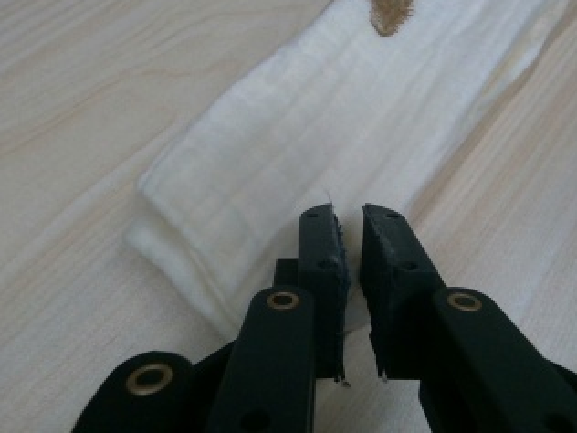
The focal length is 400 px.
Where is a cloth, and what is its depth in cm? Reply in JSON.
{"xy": [338, 114], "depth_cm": 12.6}
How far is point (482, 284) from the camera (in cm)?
11.9
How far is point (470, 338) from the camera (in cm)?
6.1
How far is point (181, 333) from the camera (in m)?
0.106
